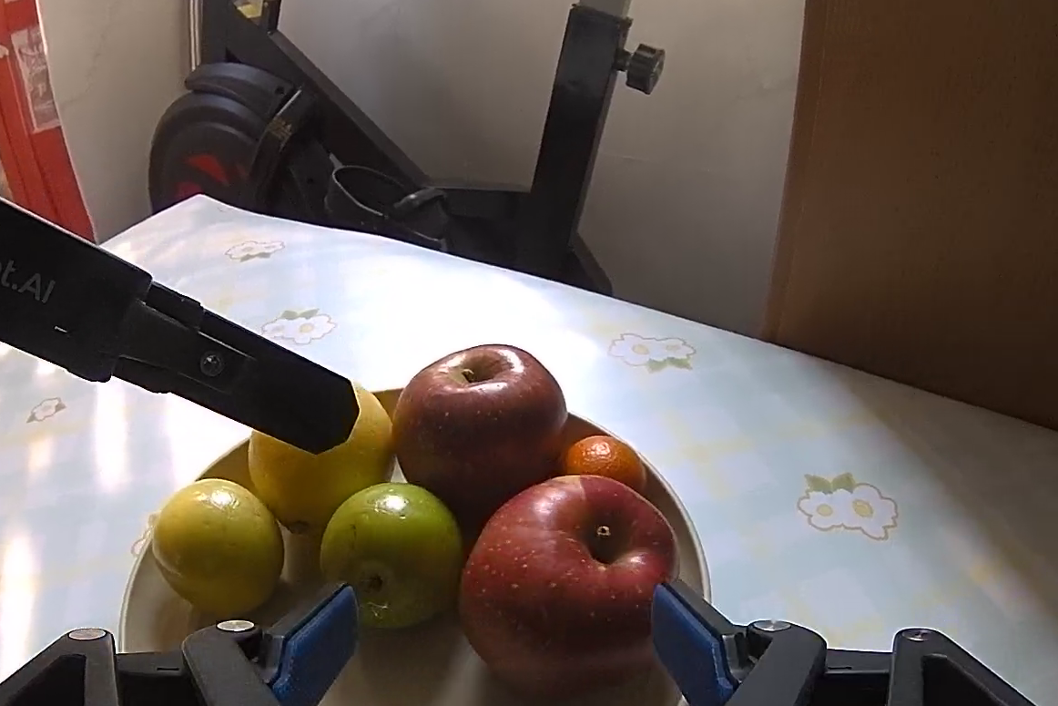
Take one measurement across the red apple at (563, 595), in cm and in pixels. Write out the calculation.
Real span ≈ 6.4 cm
Edge pixels: (535, 692), (598, 476)
Apparent span = √((598 − 535)² + (692 − 476)²) = 225 px
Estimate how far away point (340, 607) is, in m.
0.117
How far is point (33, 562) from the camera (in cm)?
25.2
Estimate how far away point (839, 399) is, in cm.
32.6
